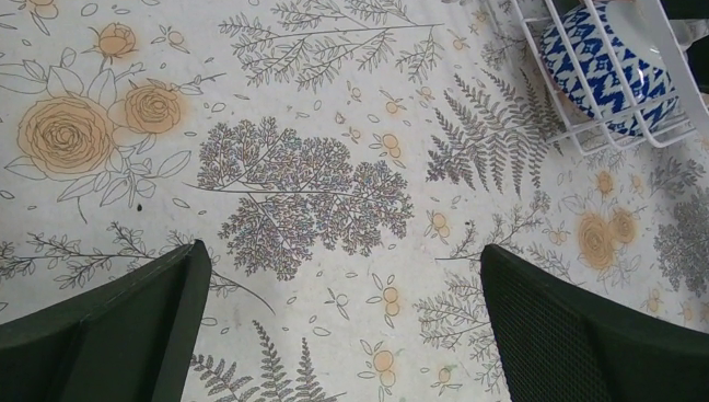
Of the surface at x=418, y=362 and the surface at x=646, y=169, nearest the camera position is the surface at x=418, y=362.
When the surface at x=304, y=219 and the surface at x=376, y=99 are compared by camera distance, the farther is the surface at x=376, y=99.
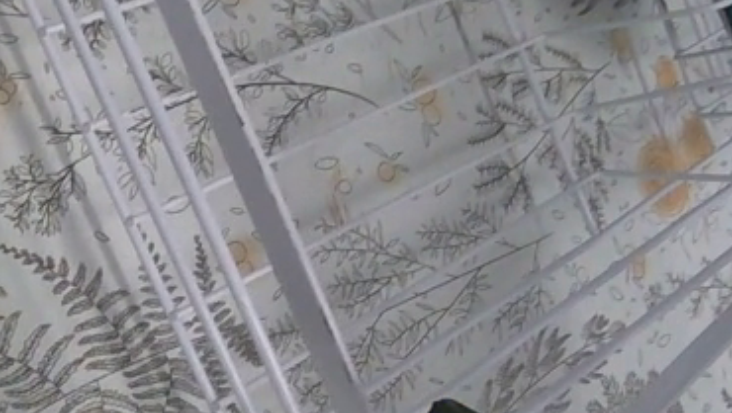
Of the surface at x=574, y=370 and the surface at x=66, y=115, nearest the camera position is the surface at x=66, y=115.
When the surface at x=80, y=267 and the surface at x=570, y=117 are compared by camera distance, the farther is the surface at x=570, y=117.
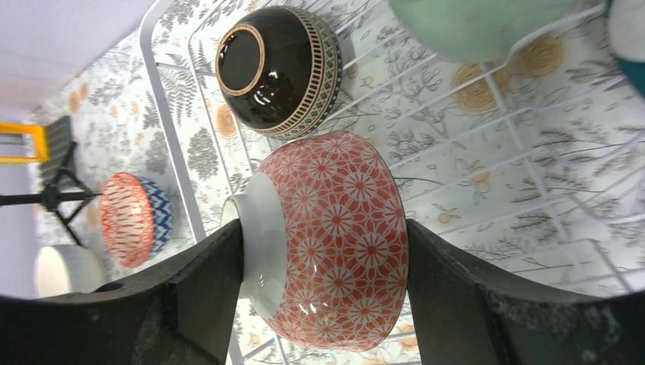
Of the surface at x=308, y=176 and the surface at x=533, y=205, nearest the camera position is the surface at x=308, y=176.
When the surface at x=392, y=67 and the surface at x=554, y=257 are compared by camera distance, the farther is the surface at x=392, y=67.
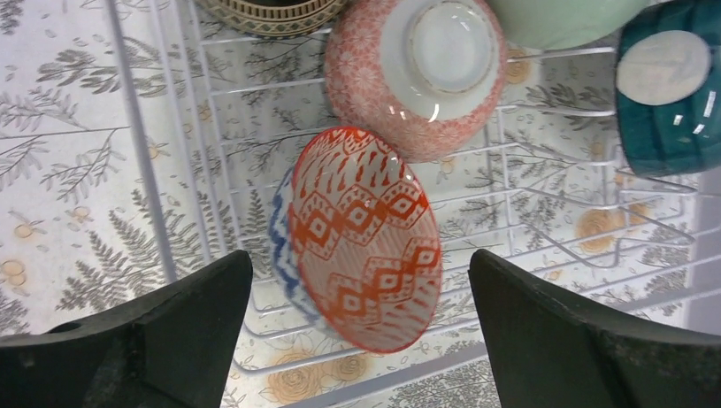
Of the surface at x=258, y=357 and the surface at x=621, y=396, nearest the camera position is the surface at x=621, y=396.
When the surface at x=589, y=39 and the surface at x=450, y=296 are compared by camera distance, the farther is the surface at x=450, y=296.
